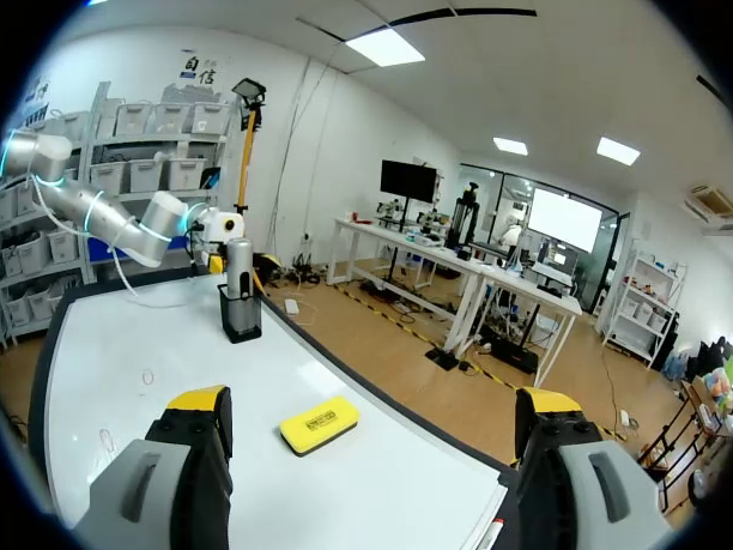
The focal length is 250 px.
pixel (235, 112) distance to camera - 150.3cm
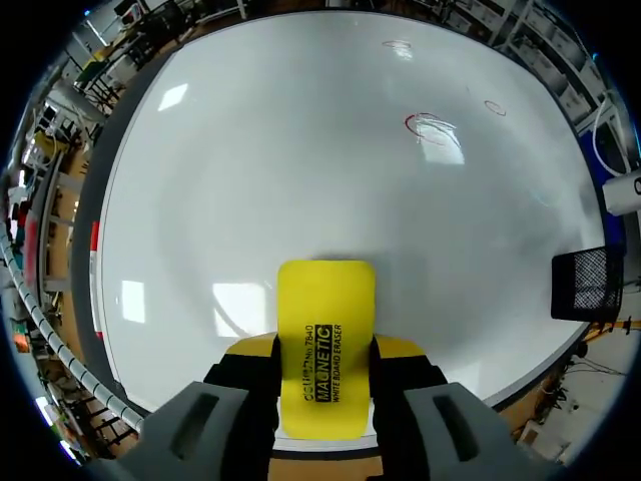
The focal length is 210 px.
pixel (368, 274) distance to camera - 9.9cm
